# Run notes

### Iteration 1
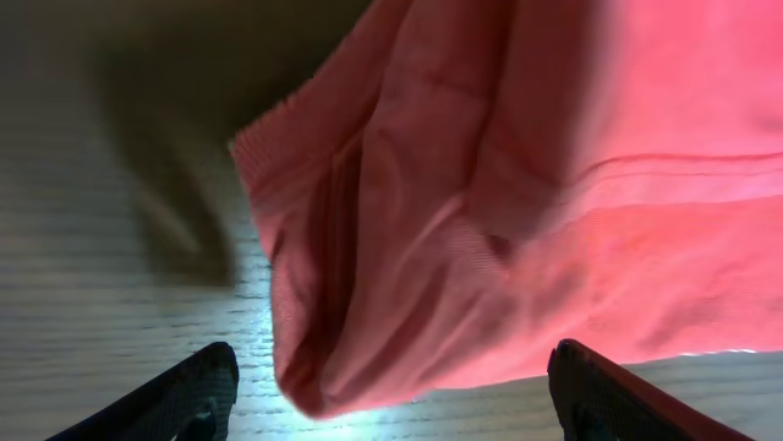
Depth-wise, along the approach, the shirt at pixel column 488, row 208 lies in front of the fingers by 3cm.
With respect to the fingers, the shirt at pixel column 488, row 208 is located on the right.

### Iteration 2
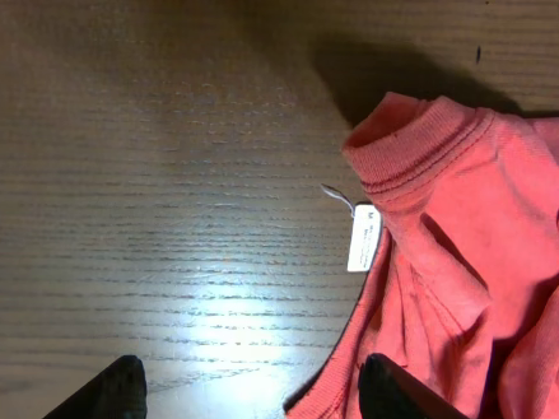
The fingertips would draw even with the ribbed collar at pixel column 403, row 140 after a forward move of 6cm.
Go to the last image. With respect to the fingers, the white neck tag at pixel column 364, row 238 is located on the right.
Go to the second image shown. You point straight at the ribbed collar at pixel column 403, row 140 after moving 5cm to the right and 4cm up.
